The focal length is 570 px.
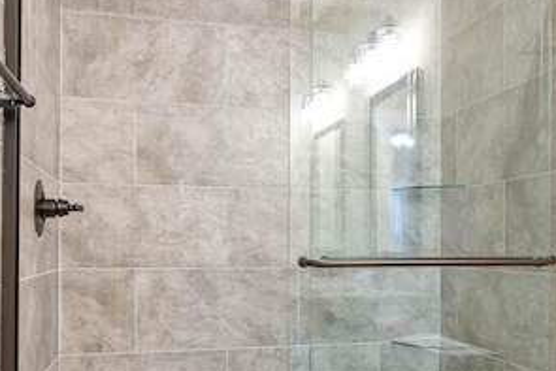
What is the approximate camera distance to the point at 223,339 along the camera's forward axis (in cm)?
198

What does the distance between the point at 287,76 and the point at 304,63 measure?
0.74m

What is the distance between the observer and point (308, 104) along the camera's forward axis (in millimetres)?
1394

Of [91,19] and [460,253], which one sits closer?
[460,253]

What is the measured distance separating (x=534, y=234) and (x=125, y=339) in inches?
51.9

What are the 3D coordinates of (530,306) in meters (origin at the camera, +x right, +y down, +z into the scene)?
(0.66, 0.32, 1.47)

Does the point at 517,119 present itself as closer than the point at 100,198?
Yes

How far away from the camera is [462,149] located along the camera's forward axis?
1.45 metres

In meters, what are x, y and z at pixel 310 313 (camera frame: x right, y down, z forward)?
(0.08, 0.32, 1.38)

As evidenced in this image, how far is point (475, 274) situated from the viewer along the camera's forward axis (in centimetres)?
145

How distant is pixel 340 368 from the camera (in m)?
1.38

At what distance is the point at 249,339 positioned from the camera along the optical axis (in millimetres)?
1997

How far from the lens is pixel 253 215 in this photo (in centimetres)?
203

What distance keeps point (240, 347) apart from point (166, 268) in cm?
38

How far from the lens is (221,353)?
1.97m

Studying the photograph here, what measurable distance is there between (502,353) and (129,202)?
1.25m

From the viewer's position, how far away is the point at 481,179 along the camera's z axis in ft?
4.80

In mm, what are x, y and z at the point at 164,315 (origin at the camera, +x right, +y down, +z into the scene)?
(-387, 451, 1947)

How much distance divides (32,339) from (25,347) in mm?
114

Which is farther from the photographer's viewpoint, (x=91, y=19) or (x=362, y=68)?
(x=91, y=19)

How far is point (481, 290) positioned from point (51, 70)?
1.39m
